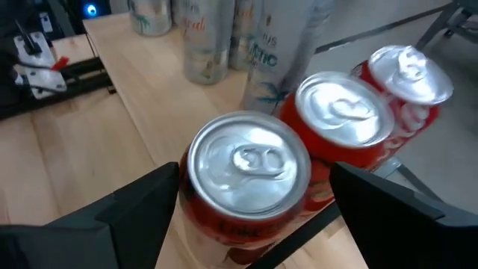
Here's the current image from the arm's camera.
1. If the short red aluminium can at <411, 81> slid straight toward the gripper, which way would it move across this image, left or right?
A) left
B) right
A)
2. If the short red aluminium can at <411, 81> should be pushed toward the pale can at <150, 11>, do the fingers go on its left or right side in the camera image?
A) left
B) right
B)
3. If you read the image row by row starting at the top edge, which of the short red aluminium can at <411, 81> or the pale can at <150, 11> comes up first?
A) the pale can
B) the short red aluminium can
A)
4. Reading the picture as a north-up map, is the short red aluminium can at <411, 81> further north than the pale can at <150, 11>?
A) no
B) yes
A)
5. If you were moving the pale can at <150, 11> instead, would you move it left or right, as the camera sees it, to put it dead centre?
A) right
B) left
A)
